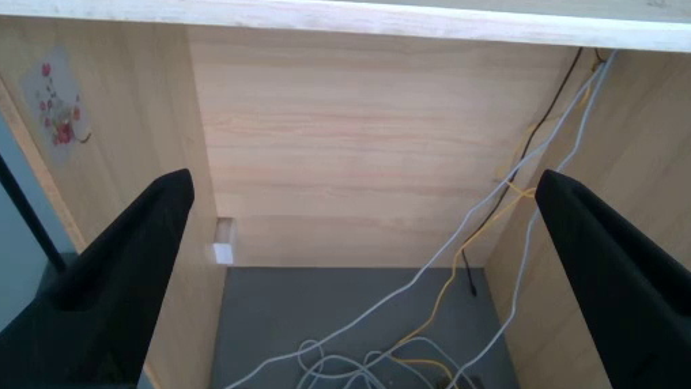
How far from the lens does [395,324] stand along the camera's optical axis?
1.14 meters

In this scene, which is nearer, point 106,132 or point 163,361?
point 106,132

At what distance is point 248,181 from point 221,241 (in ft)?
0.48

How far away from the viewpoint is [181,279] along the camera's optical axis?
0.74m

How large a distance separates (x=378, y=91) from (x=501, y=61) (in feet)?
0.73

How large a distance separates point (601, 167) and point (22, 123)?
84.7 cm

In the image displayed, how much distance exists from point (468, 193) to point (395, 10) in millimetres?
861

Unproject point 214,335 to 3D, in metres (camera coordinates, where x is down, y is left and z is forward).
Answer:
(0.322, 0.301, 1.035)

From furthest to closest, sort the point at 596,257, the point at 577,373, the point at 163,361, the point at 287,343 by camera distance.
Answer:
the point at 287,343
the point at 577,373
the point at 163,361
the point at 596,257

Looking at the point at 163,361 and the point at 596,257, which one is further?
the point at 163,361

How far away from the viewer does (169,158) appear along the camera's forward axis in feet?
2.13

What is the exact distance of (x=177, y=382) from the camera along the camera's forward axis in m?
0.73

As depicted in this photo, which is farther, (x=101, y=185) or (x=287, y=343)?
(x=287, y=343)

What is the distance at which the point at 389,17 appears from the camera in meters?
0.25

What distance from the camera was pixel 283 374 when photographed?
3.380 feet

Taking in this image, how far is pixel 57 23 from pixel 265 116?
52.8 centimetres

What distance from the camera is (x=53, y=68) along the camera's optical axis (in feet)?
1.12

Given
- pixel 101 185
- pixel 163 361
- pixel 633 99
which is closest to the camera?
pixel 101 185

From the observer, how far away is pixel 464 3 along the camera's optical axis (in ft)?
0.86

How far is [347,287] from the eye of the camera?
46.77 inches

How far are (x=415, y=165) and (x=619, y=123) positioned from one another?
379 mm

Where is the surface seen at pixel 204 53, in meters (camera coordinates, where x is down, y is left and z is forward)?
(-0.237, 0.239, 0.771)

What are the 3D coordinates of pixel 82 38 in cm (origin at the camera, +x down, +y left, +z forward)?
(-13.3, 22.6, 38.8)
